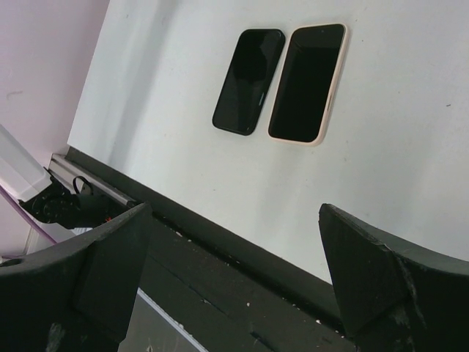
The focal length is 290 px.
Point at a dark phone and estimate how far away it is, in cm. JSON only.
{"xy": [258, 51], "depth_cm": 39.6}
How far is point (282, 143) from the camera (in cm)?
36.8
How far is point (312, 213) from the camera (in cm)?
33.3
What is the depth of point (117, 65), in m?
0.627
